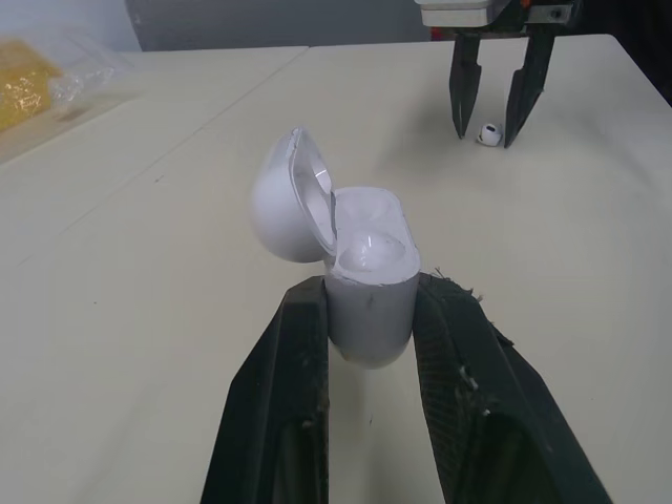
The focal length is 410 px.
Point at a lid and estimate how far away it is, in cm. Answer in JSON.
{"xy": [284, 200], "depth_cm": 8.1}
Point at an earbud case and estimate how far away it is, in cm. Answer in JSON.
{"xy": [368, 269], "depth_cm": 8.4}
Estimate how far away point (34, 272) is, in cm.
24.2
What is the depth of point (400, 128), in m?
0.336
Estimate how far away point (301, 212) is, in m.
0.082
